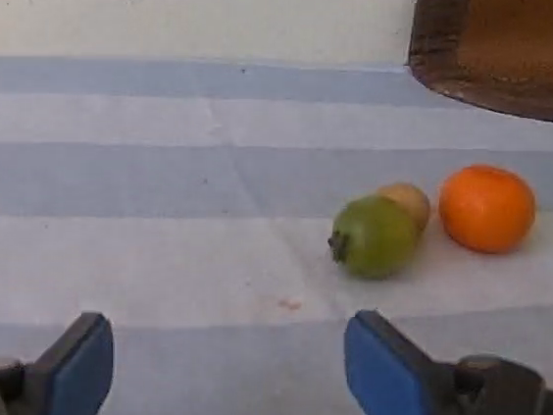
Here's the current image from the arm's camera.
Query: In a pixel editor, which arrow, left or right, would you hold to drag a marker placed on the green fruit at x=371, y=235 over to the small orange fruit at x=485, y=204?
(A) left (B) right
Result: (B) right
Query: If I tell someone standing where the camera is to look left of the green fruit at x=371, y=235 to find the small orange fruit at x=485, y=204, is that correct advice?
(A) no (B) yes
Result: (A) no
